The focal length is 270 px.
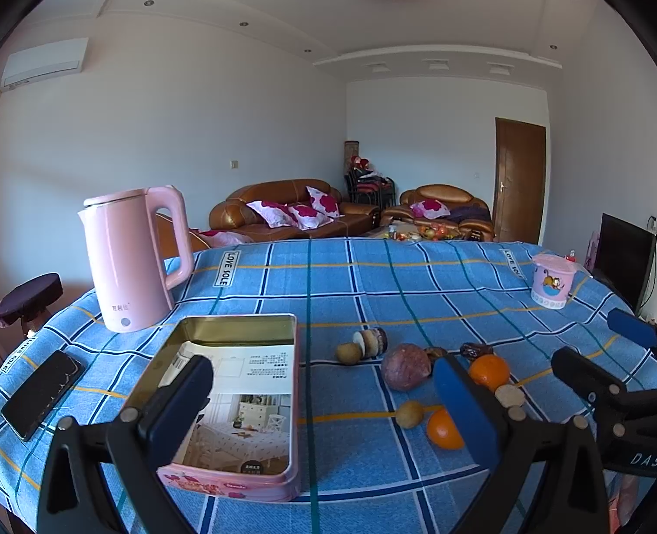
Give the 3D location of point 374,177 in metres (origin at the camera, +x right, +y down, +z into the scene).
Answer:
(0.725, -1.420, 3.991)

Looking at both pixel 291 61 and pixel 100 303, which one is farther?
pixel 291 61

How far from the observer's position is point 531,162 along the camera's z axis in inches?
120.99

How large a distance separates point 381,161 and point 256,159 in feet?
7.668

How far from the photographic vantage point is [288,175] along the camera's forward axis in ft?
11.169

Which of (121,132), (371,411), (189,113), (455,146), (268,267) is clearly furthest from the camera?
(455,146)

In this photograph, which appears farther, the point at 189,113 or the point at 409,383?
the point at 189,113

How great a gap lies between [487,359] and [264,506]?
0.251 meters

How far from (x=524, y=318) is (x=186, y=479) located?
491 millimetres

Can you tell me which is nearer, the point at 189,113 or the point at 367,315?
the point at 367,315

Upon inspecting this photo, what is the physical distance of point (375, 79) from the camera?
3.859m

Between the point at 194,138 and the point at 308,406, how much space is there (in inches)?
106.24

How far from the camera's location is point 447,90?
3352 mm

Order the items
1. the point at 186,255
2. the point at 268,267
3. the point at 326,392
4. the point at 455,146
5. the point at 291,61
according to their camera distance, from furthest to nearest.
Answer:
the point at 455,146 > the point at 291,61 > the point at 268,267 > the point at 186,255 > the point at 326,392

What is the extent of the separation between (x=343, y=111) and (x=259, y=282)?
4776mm

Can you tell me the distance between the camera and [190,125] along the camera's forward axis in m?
2.054

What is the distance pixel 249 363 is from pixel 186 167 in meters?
2.495

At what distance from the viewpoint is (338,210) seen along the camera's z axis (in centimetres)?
351.3

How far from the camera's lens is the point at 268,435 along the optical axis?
0.632 feet

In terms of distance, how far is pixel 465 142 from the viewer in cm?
352.1

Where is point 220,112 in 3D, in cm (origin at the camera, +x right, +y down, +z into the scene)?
(-112.4, -165.1, 230.5)

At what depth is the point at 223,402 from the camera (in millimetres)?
225

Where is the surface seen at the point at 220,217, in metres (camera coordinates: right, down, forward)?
(-1.039, -0.487, 2.392)
